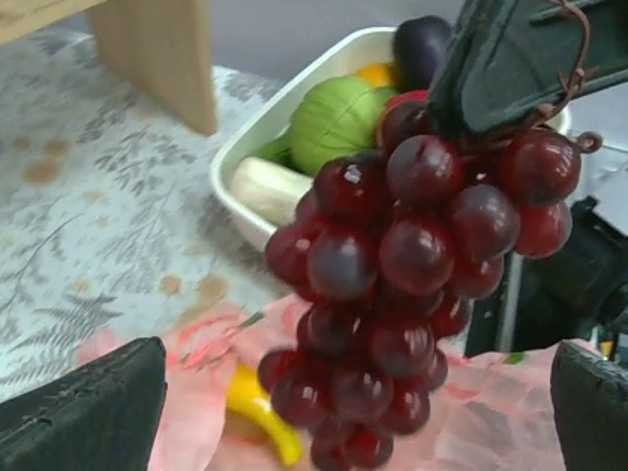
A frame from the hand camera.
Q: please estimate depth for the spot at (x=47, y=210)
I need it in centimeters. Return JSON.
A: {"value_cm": 67.1}
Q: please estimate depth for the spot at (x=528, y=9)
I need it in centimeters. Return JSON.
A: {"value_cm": 17.2}
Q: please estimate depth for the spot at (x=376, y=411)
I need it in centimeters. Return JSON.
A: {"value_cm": 18.9}
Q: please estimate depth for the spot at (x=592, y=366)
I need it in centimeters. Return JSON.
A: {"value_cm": 11.9}
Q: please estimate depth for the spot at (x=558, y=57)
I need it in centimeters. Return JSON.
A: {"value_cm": 17.9}
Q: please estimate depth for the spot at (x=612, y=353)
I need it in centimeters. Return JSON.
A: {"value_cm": 55.2}
